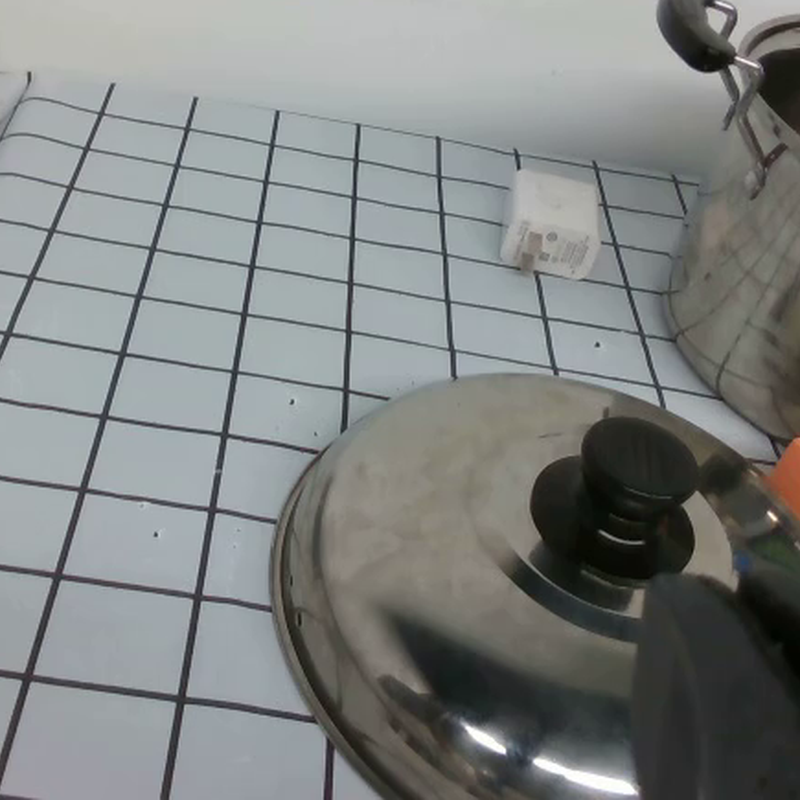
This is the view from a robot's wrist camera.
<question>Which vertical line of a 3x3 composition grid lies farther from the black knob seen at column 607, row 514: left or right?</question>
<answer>left</answer>
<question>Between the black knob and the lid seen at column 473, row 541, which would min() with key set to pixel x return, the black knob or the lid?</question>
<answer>the lid</answer>
